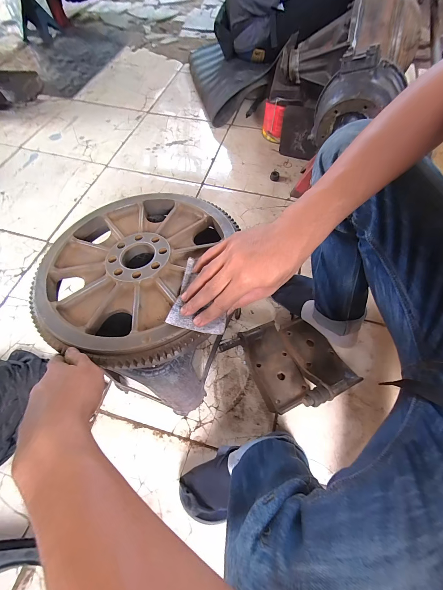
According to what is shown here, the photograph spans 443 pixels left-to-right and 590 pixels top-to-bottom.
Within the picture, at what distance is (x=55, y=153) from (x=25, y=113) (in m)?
0.350

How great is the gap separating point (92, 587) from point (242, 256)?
0.242m

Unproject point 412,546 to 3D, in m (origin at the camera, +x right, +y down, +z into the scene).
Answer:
(0.114, 0.150, 0.150)

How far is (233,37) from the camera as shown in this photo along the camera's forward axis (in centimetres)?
102.4

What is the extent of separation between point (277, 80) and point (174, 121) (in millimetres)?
466

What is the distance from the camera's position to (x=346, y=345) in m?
0.579

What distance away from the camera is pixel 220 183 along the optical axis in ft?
3.145

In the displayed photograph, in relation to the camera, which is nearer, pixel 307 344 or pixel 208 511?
pixel 208 511

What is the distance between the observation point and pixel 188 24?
1.527 meters

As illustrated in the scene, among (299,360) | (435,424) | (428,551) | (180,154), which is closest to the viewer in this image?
(428,551)

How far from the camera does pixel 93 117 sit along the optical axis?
1110mm

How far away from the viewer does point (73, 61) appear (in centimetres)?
131.4

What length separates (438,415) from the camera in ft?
0.922

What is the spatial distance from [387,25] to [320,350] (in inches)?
33.03

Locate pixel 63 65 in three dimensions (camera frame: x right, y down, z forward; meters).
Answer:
(-0.812, -1.180, 1.297)

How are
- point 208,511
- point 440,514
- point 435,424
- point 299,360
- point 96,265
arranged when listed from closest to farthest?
point 440,514 < point 435,424 < point 96,265 < point 208,511 < point 299,360

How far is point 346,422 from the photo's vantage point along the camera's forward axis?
573mm

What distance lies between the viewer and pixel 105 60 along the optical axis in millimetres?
1321

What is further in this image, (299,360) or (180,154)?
(180,154)

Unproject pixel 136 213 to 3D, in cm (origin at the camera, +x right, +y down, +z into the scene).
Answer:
(-15.0, -14.5, 44.7)

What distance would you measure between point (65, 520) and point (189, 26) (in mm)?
2216

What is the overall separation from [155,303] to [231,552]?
0.847 feet

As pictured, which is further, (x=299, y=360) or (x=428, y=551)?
(x=299, y=360)
